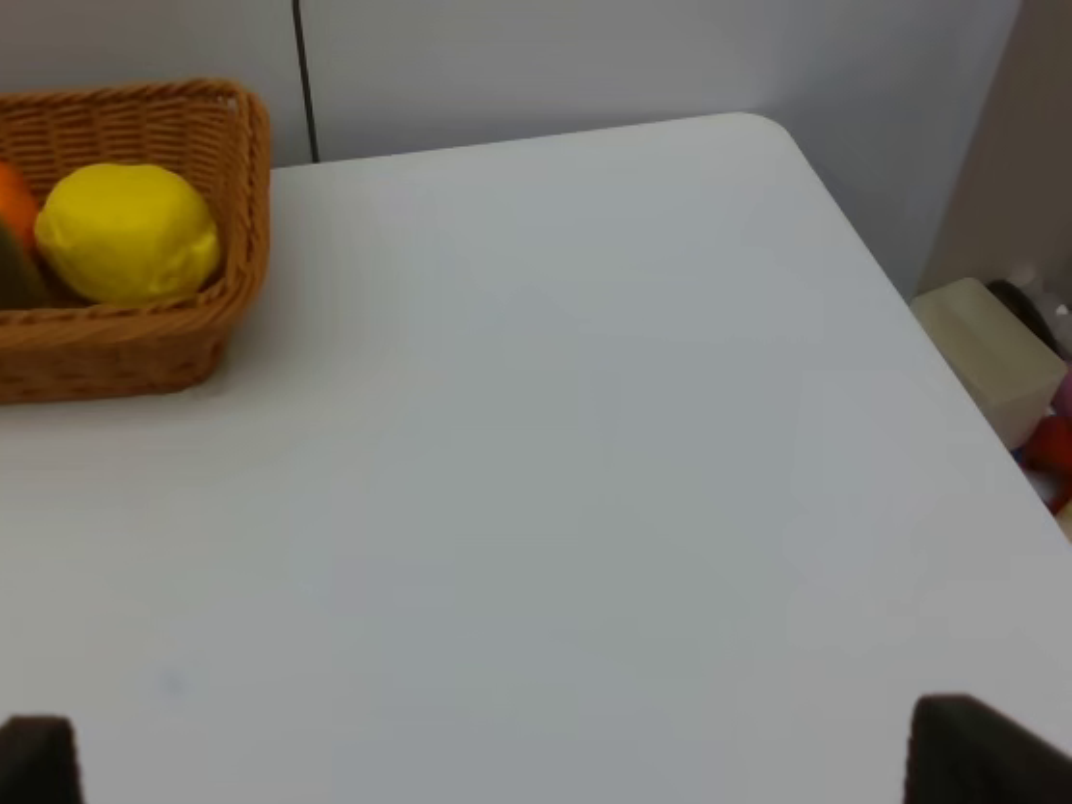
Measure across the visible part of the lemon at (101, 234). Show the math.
Actual size ≈ 7.9 cm
Endpoints: (35, 234), (216, 234)
Size in pixels = 216 - 35 = 181 px
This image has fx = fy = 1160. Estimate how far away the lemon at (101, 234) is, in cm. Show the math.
Depth = focal length · actual size / size in pixels = 1160 · 7.9 / 181 = 50.6 cm
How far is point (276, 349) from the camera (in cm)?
57.0
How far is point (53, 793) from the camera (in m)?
0.11
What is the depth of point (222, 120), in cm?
61.5
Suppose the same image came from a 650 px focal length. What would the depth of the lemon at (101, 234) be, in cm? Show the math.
Depth = focal length · actual size / size in pixels = 650 · 7.9 / 181 = 28.4 cm
